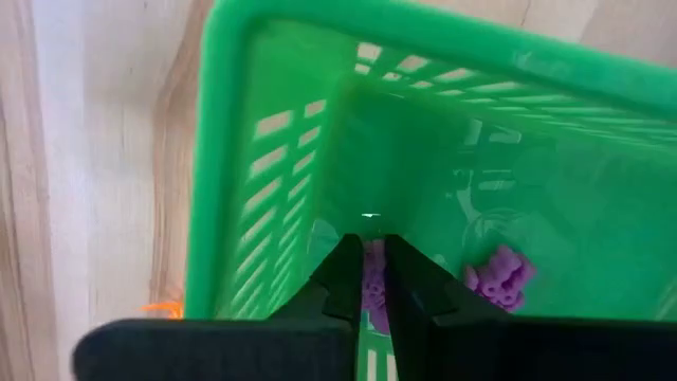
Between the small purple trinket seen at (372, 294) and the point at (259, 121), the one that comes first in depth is the point at (259, 121).
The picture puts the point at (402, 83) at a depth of 4in.
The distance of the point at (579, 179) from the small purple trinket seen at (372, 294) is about 3in.
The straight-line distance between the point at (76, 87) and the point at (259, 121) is 3in.
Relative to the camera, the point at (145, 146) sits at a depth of 4in.
